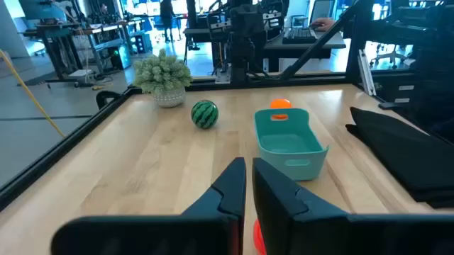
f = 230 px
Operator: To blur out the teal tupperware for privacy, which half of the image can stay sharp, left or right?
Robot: Left.
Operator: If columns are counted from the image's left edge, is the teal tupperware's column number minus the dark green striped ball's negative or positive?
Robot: Positive.
